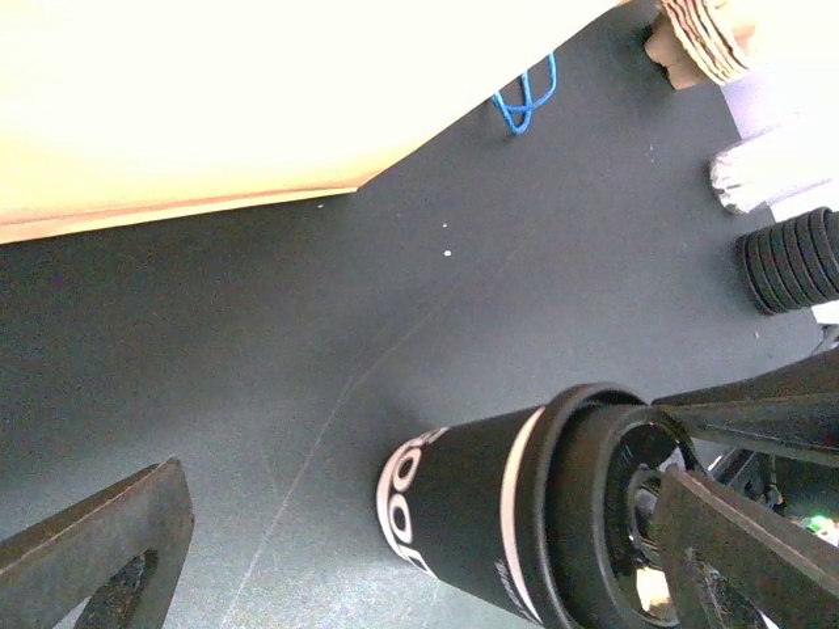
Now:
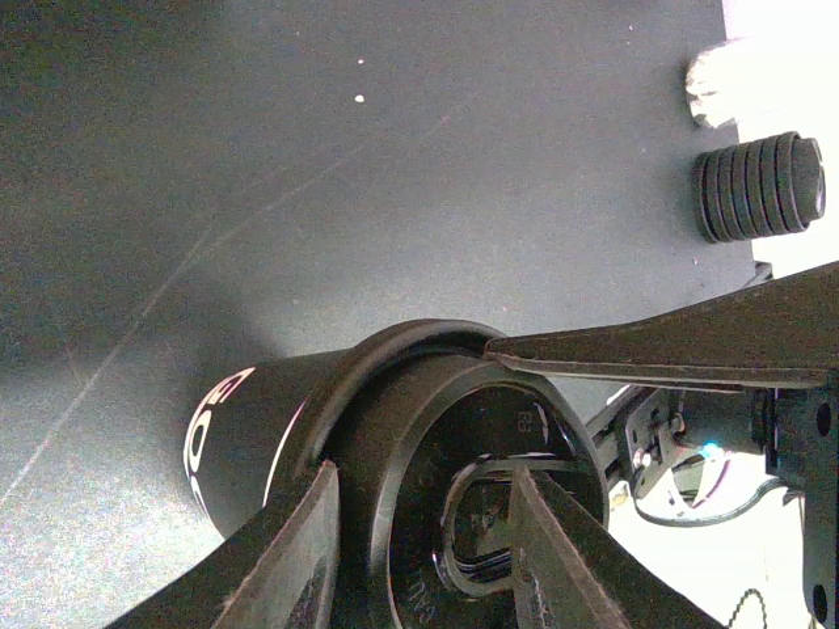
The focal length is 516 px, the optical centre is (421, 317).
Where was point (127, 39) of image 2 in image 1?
[292, 245]
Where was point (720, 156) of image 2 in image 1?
[758, 237]
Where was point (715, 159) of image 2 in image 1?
[754, 240]
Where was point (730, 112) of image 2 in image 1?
[761, 197]
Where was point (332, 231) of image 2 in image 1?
[441, 358]
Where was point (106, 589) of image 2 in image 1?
out of view
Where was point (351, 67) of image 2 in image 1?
[439, 231]
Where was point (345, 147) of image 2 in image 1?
[442, 291]
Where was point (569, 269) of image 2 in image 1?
[638, 360]
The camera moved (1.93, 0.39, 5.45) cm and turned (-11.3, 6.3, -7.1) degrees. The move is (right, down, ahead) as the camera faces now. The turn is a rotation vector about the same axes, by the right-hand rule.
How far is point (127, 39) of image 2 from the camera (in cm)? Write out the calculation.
Same point in image 1: (292, 245)
Lens distortion: small
Corrected for the turn = (292, 245) rotated by (11.3, -6.3, 7.1) degrees = (239, 112)
Parallax in x = 239 - 127 = 112 px
Pixels from centre = 239 - 421 = -182 px
Depth = (focal length * move right - pixels from centre * move ahead) / parallax = (516 * 1.93 - (-182) * 5.45) / 112 = (995.88 - (-991.9)) / 112 = 1987.78 / 112 = 17.7 cm
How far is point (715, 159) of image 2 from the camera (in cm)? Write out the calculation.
Same point in image 1: (754, 240)
Lens distortion: small
Corrected for the turn = (754, 240) rotated by (11.3, -6.3, 7.1) degrees = (703, 179)
Parallax in y = 179 - 159 = 20 px
Pixels from centre = 179 - 317 = -138 px
Depth = (focal length * move down - pixels from centre * move ahead) / parallax = (516 * 0.39 - (-138) * 5.45) / 20 = (201.24 - (-752.1)) / 20 = 953.34 / 20 = 47.7 cm
